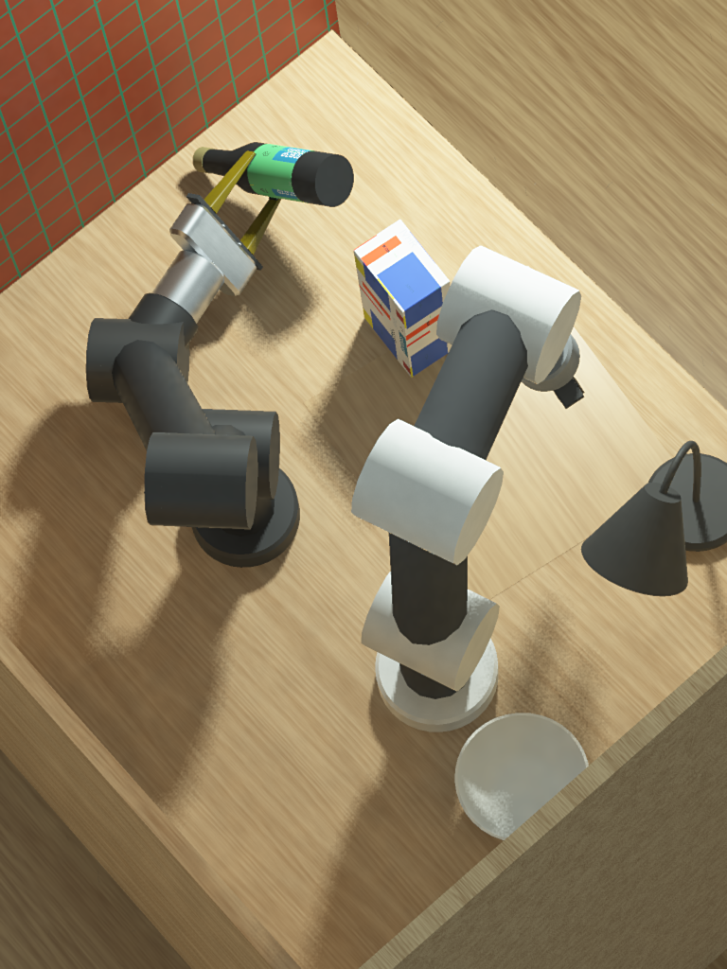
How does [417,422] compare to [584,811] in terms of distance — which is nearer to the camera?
[584,811]

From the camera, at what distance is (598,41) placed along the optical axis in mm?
4394

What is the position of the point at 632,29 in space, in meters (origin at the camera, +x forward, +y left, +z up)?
(4.397, -0.395, 0.667)

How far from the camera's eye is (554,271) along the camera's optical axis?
349.3cm

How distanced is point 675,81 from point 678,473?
1.150 meters

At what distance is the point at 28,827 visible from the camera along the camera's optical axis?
400.4cm

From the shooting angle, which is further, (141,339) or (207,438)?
(141,339)

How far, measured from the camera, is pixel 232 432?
124.27 inches

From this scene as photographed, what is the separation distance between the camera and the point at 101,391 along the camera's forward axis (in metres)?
3.360

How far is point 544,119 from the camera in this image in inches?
171.30

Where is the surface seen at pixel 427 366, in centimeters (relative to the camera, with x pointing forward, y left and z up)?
(345.6, -7.4, 13.6)

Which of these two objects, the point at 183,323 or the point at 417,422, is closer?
the point at 417,422

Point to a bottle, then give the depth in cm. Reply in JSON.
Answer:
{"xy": [284, 172], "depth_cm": 340.1}

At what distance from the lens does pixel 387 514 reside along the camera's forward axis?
2.847 meters

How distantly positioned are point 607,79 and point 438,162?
878mm

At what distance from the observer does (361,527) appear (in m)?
3.390

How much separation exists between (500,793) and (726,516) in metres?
0.404

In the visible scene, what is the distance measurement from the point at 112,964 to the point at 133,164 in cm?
108.1
